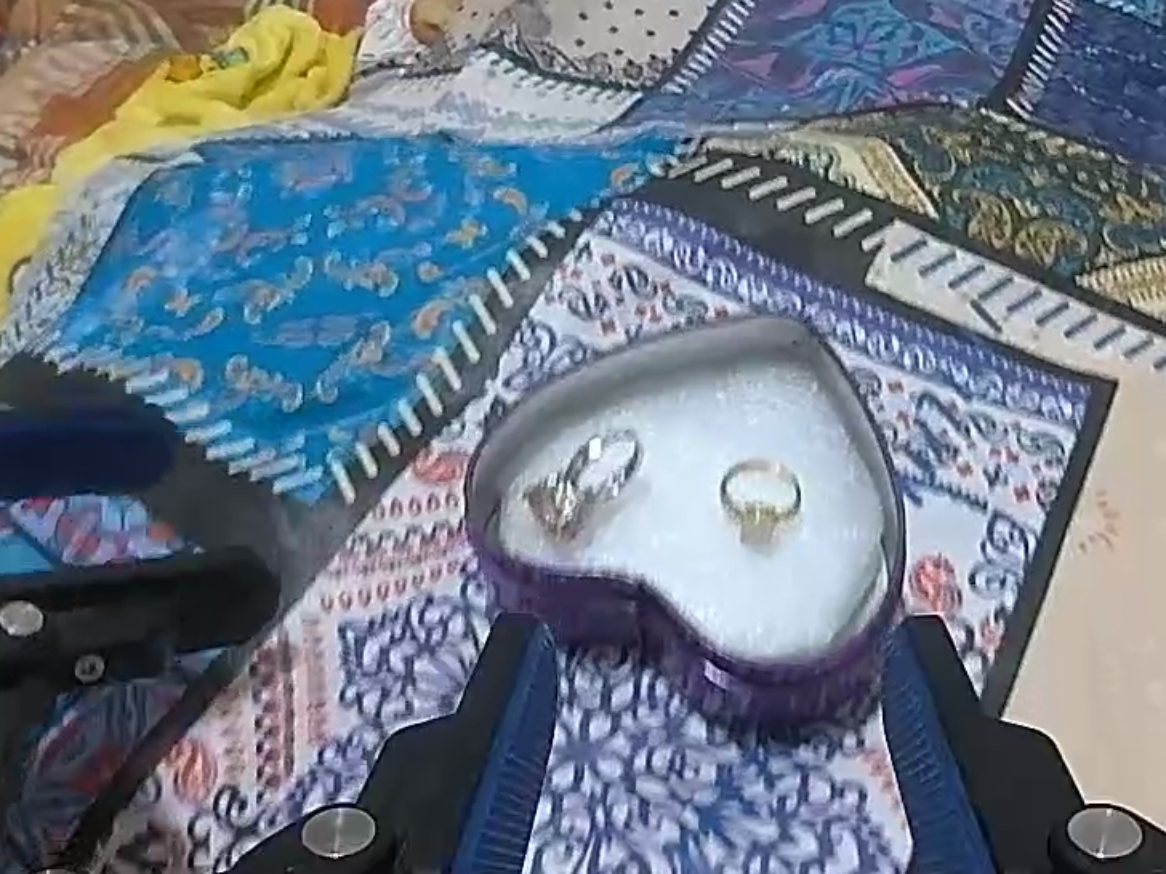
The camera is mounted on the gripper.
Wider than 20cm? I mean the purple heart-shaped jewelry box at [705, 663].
No.

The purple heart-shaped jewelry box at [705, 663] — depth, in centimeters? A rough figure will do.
Maybe 20cm.

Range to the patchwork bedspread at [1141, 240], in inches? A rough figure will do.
It's 12in away.

